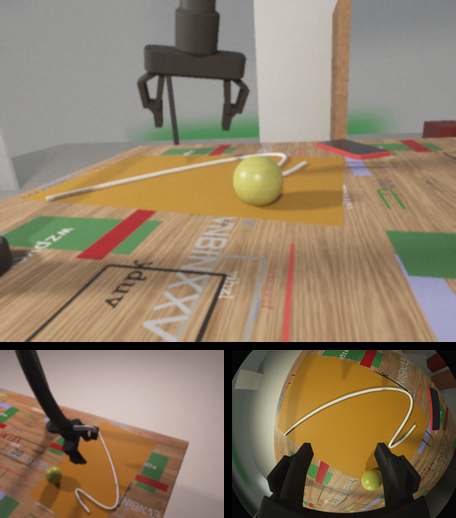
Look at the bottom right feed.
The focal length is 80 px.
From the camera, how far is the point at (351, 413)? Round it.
16 cm
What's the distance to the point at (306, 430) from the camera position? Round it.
19 cm
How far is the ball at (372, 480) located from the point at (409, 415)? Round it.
18 cm
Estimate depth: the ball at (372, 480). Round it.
14 cm
